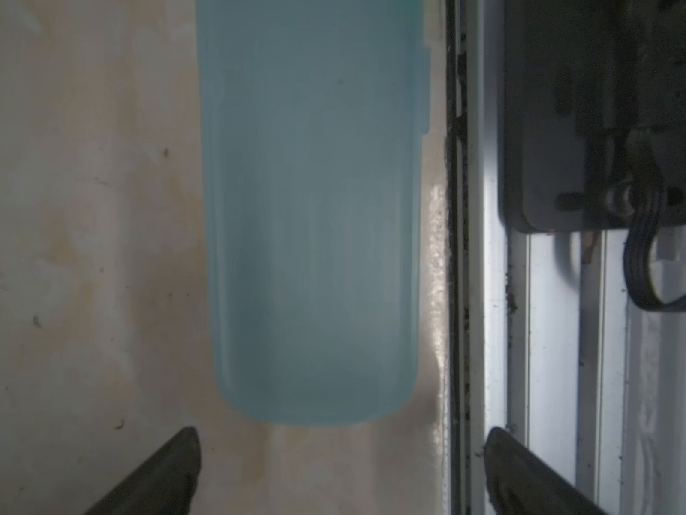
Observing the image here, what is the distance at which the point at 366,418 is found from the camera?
0.113 meters

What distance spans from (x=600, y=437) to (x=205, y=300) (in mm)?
169

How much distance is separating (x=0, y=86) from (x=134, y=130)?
50 mm

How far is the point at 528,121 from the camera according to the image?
0.105m

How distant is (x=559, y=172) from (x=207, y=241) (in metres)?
0.130

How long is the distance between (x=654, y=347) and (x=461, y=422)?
82 mm

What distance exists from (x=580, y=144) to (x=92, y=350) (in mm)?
195

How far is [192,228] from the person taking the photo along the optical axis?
0.109m

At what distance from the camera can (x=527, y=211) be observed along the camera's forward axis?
0.106m

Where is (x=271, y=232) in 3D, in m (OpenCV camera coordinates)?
(-0.027, -0.009, 0.109)

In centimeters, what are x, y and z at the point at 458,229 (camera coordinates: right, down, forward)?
(4.5, -1.0, 11.4)

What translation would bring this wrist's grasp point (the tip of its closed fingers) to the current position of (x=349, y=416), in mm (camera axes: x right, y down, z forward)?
(6, 4, 20)

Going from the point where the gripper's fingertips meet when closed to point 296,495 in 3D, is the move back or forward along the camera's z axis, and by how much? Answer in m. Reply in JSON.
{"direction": "forward", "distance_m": 0.019}

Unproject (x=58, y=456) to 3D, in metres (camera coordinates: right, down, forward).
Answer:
(-0.114, 0.075, 0.107)

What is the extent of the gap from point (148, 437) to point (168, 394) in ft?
0.061

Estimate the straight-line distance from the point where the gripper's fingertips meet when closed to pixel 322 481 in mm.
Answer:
37

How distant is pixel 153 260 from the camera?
108mm

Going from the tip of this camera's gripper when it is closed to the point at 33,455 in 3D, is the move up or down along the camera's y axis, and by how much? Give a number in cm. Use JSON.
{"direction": "down", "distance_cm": 1.9}

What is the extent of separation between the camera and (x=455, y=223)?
0.114 metres

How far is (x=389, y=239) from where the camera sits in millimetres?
112

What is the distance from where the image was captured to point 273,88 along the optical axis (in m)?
0.108

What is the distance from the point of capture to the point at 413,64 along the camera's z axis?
0.111 m
